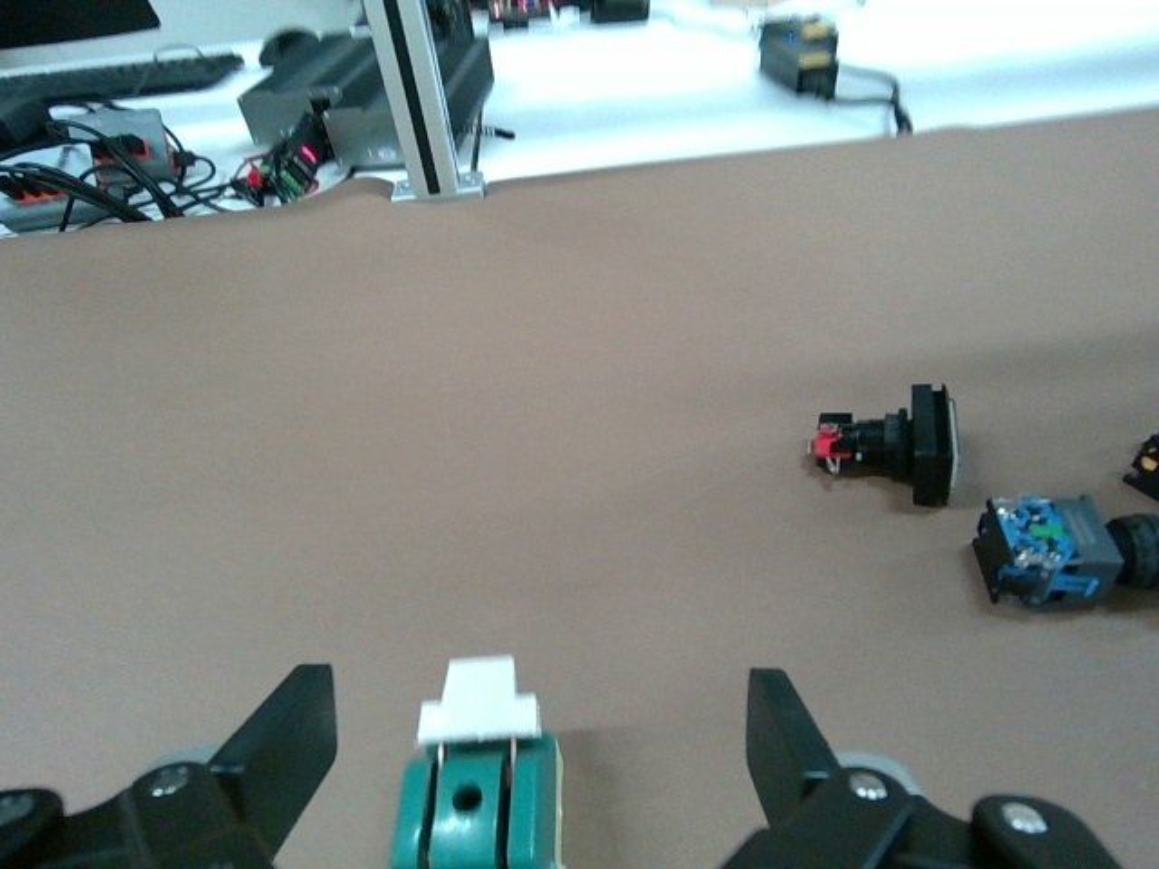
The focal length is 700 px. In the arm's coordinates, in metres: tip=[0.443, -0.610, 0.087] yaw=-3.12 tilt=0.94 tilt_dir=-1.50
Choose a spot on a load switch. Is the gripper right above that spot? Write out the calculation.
Load switch: at (473, 804)
Spot straight below the gripper: (577, 854)
Error right in the picture ≈ -0.026 m
Error up in the picture ≈ 0.002 m
Picture right, in the arm's axes = (cos(yaw), sin(yaw)) = (cos(-3.12), sin(-3.12)) = (-1.000, -0.022)
Picture up, in the arm's axes = (-sin(yaw), cos(yaw)) = (0.022, -1.000)
Move = error right · picture right + error up · picture up = -0.026 · (-1.000, -0.022) + 0.002 · (0.022, -1.000) = (0.026, -0.001) m
New position = tip + move = (0.443, -0.610) + (0.026, -0.001) = (0.469, -0.611) m
Distance to move = √(0.026² + (-0.001)²) = 0.026 m
Lined up (within 0.02 m)? 0.026 ≥ 0.02, so no
